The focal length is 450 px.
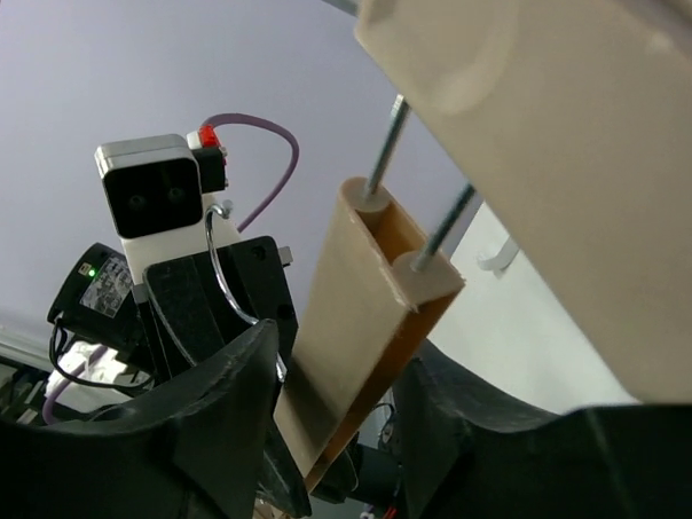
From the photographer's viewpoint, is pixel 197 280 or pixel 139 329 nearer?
pixel 197 280

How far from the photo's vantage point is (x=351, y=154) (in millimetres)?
675

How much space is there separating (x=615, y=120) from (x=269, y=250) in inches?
7.57

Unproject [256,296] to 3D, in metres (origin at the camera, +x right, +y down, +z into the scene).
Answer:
(-0.041, 0.017, 0.209)

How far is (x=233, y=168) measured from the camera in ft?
2.25

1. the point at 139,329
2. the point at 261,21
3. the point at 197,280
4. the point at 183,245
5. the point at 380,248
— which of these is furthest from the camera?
the point at 261,21

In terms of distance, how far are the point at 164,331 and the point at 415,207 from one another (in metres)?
0.54

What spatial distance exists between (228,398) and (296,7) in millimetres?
631

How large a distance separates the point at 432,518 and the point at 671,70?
6.7 centimetres

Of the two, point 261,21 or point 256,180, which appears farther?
point 256,180

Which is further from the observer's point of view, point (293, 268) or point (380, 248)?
point (293, 268)

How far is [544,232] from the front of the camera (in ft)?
0.17

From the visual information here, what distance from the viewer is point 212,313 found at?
0.660 ft

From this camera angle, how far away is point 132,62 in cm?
63.1

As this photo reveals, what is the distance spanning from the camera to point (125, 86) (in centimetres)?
64.3

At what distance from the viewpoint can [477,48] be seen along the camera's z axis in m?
0.05

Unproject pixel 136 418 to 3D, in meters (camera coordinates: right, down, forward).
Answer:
(-0.032, 0.024, 0.068)

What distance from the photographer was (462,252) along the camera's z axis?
663 millimetres

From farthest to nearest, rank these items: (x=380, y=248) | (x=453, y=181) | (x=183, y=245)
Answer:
1. (x=453, y=181)
2. (x=183, y=245)
3. (x=380, y=248)

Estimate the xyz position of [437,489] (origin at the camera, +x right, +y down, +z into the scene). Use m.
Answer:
(0.012, 0.031, 0.060)

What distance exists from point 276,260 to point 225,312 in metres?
0.04

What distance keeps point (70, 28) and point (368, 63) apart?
1.338 ft

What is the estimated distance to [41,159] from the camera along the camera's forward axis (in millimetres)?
689
